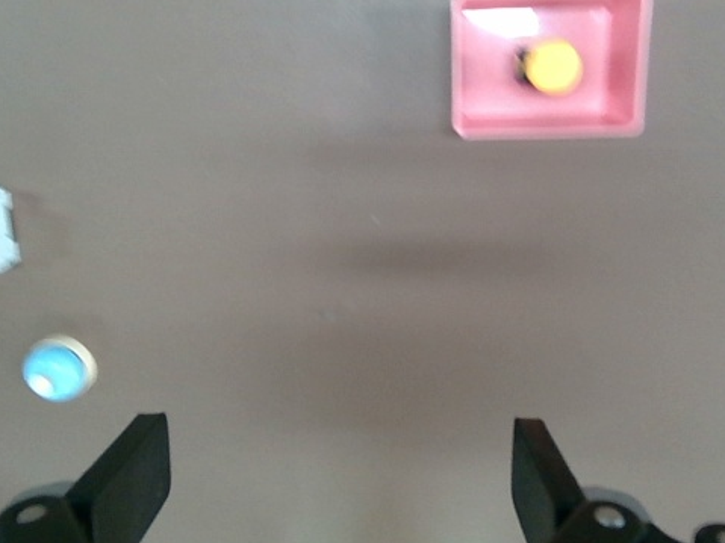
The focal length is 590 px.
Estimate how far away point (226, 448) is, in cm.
63.9
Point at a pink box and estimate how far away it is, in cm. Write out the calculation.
Location: (601, 17)
Edges: (453, 62), (647, 59)
Span in pixels = √((647 − 453)² + (62 − 59)²) = 194 px
Real span ≈ 15.8 cm
Distance = focal length × real span ÷ span in pixels = 590 × 15.8 ÷ 194 = 48.1 cm
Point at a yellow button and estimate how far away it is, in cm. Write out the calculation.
Location: (551, 62)
Edges: (522, 67), (581, 67)
Span in pixels = 581 − 522 = 59 px
Real span ≈ 4.3 cm
Distance = focal length × real span ÷ span in pixels = 590 × 4.3 ÷ 59 = 43.0 cm
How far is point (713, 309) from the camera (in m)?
0.56
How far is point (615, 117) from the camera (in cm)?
49.3
